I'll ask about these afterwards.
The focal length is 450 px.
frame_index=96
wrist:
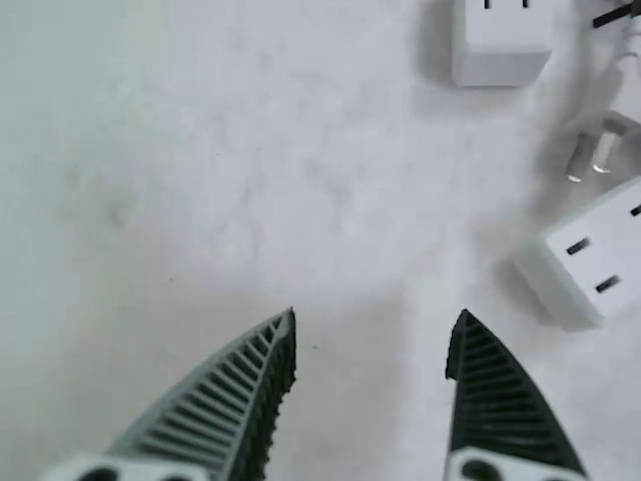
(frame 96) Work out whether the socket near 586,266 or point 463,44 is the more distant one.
point 463,44
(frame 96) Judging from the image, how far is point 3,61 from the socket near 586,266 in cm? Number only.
24.1
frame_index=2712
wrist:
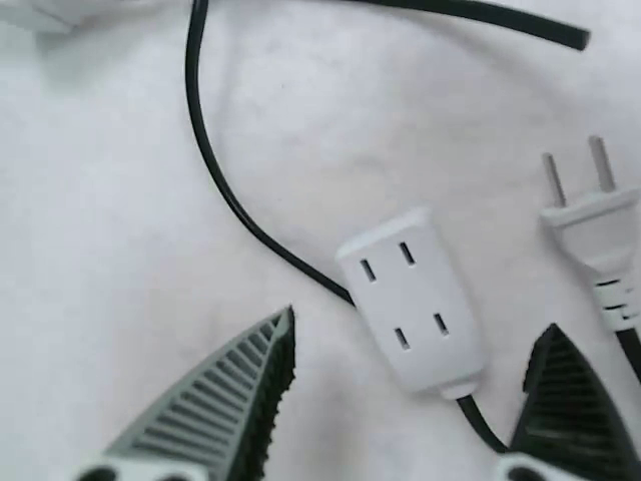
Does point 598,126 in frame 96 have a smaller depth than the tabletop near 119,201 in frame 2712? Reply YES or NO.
YES
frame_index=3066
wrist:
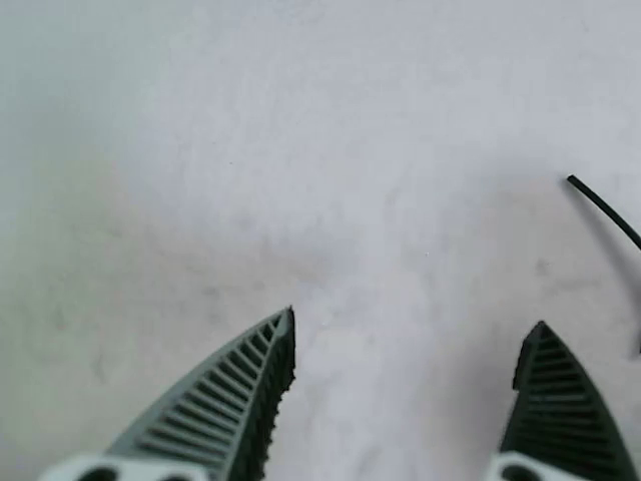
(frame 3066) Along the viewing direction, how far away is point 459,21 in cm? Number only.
22.1
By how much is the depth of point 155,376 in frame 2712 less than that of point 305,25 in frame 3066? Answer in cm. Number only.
4.5
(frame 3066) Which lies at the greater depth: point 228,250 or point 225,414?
point 228,250
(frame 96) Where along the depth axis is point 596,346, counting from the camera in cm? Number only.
13.3
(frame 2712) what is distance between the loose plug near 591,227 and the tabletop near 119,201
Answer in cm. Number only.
15.4
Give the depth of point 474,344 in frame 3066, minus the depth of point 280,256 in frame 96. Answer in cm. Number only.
2.9
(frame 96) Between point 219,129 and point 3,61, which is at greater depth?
point 3,61
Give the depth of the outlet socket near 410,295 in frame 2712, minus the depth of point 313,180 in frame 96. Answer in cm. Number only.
-3.1
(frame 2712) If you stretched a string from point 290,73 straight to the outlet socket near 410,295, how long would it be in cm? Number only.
7.9
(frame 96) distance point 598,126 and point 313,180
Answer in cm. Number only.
9.0
